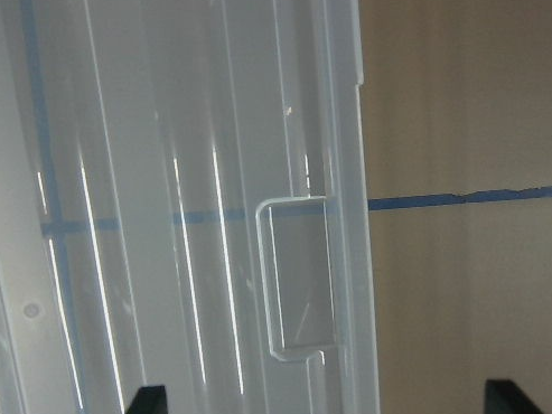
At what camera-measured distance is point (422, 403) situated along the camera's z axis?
1.623 feet

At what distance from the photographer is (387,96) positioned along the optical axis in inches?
17.22

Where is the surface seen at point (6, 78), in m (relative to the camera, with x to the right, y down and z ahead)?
(-0.209, -0.099, 0.406)

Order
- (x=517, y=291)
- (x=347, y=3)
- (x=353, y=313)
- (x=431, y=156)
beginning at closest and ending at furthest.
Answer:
1. (x=347, y=3)
2. (x=353, y=313)
3. (x=431, y=156)
4. (x=517, y=291)

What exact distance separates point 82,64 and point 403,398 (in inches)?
16.11

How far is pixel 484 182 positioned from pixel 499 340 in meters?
0.154

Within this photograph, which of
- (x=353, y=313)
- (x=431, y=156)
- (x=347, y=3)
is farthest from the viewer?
(x=431, y=156)

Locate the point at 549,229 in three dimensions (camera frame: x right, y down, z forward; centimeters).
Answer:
(25.0, 2.1, 47.3)

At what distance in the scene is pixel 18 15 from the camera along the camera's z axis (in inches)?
15.70

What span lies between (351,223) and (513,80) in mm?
280

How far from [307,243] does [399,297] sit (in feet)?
0.328

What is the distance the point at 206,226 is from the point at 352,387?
0.695 feet

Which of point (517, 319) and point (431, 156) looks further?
point (517, 319)

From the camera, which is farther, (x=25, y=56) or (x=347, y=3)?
(x=25, y=56)

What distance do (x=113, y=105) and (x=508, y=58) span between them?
0.332 m

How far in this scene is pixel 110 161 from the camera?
1.400 ft

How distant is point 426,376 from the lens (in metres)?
0.490

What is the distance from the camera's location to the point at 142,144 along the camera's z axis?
42.6 cm

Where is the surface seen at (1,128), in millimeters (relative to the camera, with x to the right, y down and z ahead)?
(-215, -62, 411)

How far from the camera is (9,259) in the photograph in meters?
0.431

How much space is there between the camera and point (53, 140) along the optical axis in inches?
16.50

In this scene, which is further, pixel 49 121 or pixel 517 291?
pixel 517 291

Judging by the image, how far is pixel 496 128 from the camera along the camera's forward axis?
1.479ft
